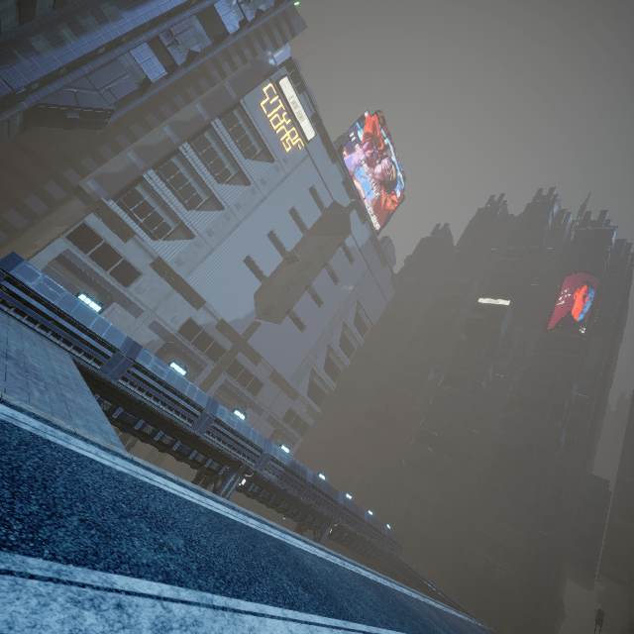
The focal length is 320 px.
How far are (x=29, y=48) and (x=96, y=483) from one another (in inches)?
1405

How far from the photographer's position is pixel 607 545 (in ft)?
135

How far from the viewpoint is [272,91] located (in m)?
47.5

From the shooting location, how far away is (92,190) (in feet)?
120

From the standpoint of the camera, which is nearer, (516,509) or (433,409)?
(516,509)

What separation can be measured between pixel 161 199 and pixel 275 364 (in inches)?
1181

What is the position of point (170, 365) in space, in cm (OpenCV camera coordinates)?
(-858, 282, 1862)

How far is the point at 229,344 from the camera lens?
48062 millimetres

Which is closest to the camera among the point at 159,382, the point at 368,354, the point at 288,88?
the point at 159,382

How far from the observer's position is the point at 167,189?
129 feet

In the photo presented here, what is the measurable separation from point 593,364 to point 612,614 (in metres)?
42.2

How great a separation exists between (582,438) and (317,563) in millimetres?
56353

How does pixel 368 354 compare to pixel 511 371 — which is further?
pixel 368 354

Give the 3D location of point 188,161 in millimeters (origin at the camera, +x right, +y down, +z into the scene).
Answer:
(-16516, -19960, 40812)

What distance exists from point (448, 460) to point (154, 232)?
55220 millimetres

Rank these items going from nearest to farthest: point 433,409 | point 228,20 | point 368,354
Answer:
point 228,20
point 433,409
point 368,354

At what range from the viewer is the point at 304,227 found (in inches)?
2189

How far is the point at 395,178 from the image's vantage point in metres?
71.2

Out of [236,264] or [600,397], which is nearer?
[236,264]

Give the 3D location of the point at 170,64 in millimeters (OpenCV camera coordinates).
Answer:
(-15773, -27215, 34219)

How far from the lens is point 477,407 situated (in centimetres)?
5497

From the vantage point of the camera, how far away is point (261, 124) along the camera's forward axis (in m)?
46.9

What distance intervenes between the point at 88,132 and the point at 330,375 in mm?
55960
